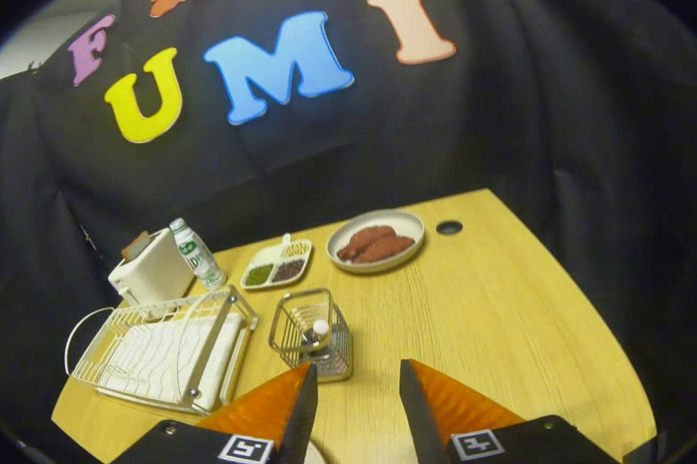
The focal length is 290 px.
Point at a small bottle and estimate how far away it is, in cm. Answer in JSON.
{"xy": [197, 255], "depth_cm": 58.5}
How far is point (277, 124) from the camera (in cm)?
67.1
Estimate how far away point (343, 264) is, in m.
0.540
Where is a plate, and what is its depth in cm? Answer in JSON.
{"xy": [401, 219], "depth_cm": 64.0}
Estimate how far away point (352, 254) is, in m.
0.577
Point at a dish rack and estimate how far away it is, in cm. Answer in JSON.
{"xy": [161, 357], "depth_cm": 43.7}
